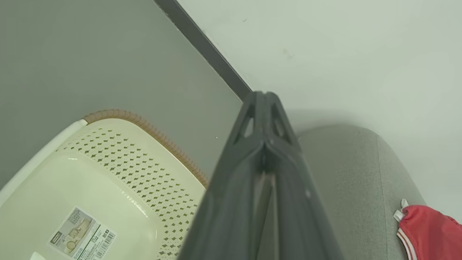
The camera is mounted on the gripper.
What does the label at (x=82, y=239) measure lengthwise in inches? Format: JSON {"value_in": 3.2}
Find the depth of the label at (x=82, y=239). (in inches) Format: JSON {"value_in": 16.7}
